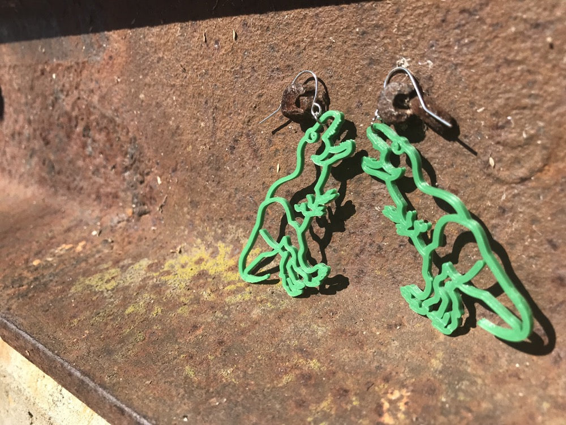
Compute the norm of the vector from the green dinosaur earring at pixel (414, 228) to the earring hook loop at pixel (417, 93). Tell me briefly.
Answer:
Close to 2.9 cm.
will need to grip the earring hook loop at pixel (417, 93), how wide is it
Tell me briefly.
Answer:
Somewhere near 1.1 cm.
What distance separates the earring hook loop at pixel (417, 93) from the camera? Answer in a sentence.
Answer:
Its depth is about 15.1 cm.
